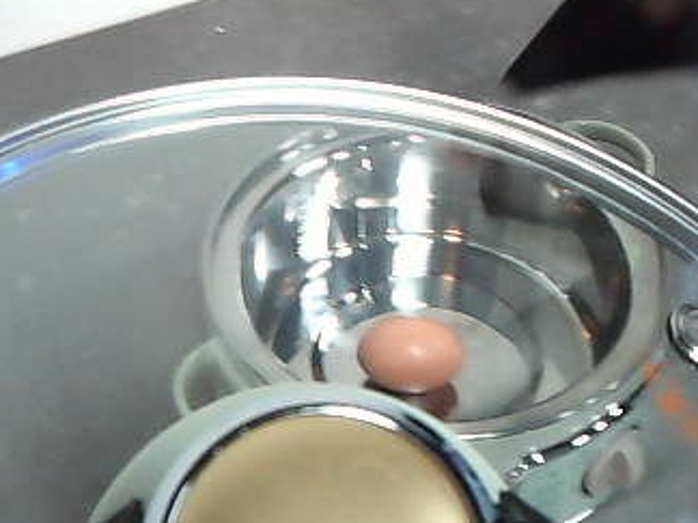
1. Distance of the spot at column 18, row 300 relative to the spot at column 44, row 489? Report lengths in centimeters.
Straight line: 14.8 centimeters.
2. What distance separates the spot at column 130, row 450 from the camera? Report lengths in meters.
It's about 0.564 meters away.
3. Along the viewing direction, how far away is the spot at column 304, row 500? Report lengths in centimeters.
11.0 centimeters from the camera.
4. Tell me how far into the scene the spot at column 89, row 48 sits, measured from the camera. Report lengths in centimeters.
Depth: 85.2 centimeters.
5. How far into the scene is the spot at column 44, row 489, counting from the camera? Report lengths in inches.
That's 21.6 inches.
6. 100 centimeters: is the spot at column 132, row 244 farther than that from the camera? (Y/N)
N
